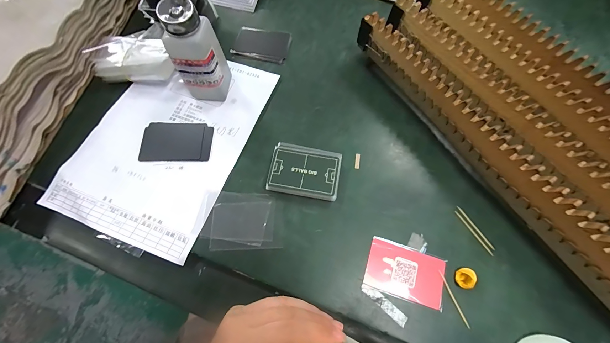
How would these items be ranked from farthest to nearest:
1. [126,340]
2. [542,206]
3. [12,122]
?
1. [126,340]
2. [12,122]
3. [542,206]

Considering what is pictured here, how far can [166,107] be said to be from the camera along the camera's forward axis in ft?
1.256

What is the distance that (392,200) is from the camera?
0.330m

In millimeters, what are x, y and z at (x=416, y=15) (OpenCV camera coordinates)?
(154, -215, 354)

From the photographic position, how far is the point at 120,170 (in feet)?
1.133

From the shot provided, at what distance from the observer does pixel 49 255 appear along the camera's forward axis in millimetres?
1050

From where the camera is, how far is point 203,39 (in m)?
0.302

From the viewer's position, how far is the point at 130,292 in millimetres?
1030

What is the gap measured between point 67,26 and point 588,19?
809mm

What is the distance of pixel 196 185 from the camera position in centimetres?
33.4

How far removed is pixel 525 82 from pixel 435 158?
141 mm

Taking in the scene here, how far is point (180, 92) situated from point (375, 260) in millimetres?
367

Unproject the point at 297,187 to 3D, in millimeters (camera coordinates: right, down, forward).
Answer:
(-10, 20, 320)

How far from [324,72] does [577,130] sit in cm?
32.5

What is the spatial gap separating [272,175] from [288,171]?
0.069ft

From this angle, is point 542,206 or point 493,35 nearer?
point 542,206

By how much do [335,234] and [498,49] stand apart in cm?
32.1

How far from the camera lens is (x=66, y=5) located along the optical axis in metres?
0.369

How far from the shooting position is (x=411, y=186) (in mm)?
337

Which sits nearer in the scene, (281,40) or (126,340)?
(281,40)

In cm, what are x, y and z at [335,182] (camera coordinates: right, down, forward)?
(3.8, 1.4, 32.0)

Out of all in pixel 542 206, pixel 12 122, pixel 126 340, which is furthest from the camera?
pixel 126 340
